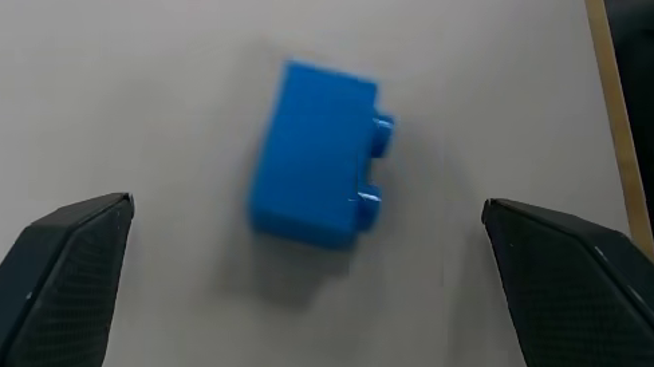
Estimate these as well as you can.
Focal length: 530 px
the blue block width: 2.1 cm
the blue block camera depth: 10.2 cm
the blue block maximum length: 3.6 cm
